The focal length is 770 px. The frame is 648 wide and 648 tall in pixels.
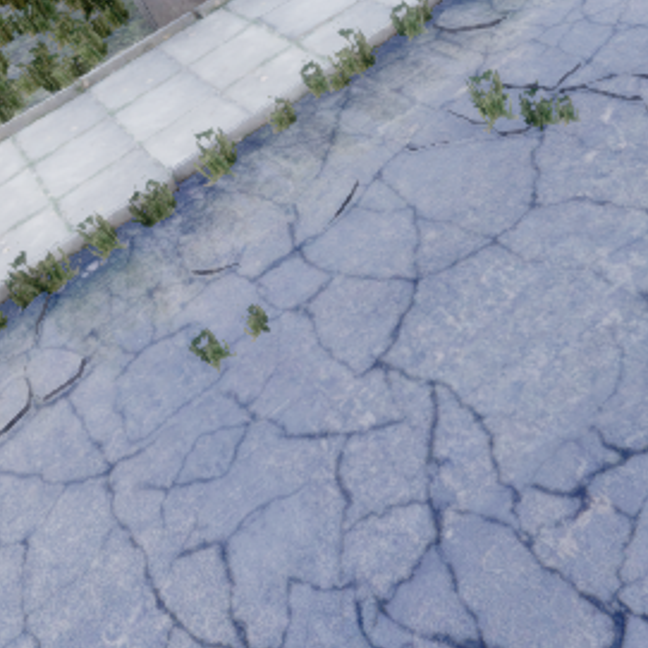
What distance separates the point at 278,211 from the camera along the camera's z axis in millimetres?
6273

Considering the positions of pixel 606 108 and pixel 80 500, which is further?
pixel 606 108

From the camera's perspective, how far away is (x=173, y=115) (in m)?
8.05

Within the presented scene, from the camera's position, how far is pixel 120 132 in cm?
824

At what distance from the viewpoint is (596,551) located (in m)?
3.76

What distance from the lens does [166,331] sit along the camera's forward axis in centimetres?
593

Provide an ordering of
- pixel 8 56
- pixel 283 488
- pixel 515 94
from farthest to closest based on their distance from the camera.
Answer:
pixel 8 56, pixel 515 94, pixel 283 488

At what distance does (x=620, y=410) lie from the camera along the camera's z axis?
4.10 meters

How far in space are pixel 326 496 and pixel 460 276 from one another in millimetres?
1652

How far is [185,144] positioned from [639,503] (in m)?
5.34

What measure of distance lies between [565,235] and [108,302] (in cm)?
364

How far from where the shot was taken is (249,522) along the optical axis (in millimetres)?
4631

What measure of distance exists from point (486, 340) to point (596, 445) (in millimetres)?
955

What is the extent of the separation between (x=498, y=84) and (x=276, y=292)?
2.40m

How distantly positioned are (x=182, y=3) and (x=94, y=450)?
20.4ft

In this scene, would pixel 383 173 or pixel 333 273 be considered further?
pixel 383 173

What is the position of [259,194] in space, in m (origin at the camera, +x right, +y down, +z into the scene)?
(-0.54, -1.15, 6.57)

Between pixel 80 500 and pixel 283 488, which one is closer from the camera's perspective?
pixel 283 488

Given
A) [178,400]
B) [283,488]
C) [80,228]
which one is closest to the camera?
[283,488]

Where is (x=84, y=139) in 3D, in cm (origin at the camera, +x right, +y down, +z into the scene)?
(-260, -207, 844)

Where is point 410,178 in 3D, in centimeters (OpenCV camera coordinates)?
(69, -118, 595)

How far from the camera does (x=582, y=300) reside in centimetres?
461

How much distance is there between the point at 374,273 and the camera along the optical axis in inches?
214
